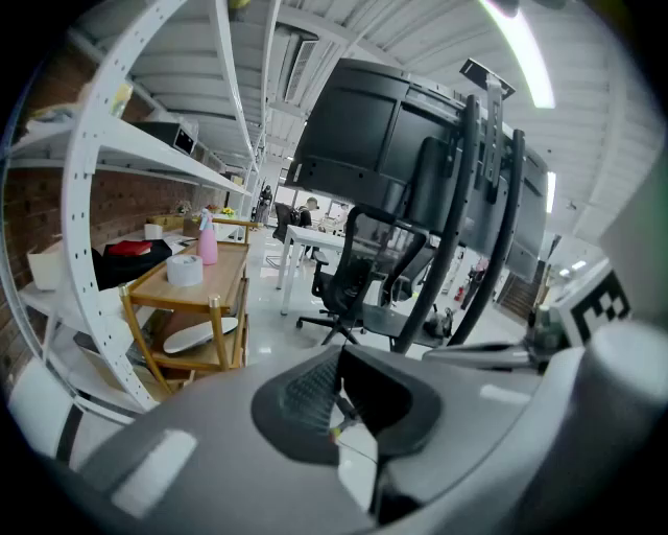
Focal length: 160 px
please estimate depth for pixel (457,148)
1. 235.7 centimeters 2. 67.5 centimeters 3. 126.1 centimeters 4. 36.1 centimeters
4. 36.1 centimeters

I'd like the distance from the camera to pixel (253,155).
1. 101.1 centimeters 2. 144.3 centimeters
2. 144.3 centimeters

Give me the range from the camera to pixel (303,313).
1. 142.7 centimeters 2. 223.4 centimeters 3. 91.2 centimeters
1. 142.7 centimeters

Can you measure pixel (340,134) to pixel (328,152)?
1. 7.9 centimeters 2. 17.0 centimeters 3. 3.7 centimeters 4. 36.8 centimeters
1. 7.9 centimeters

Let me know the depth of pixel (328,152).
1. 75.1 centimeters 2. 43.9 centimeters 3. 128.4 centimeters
2. 43.9 centimeters

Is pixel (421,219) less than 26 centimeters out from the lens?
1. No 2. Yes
1. No

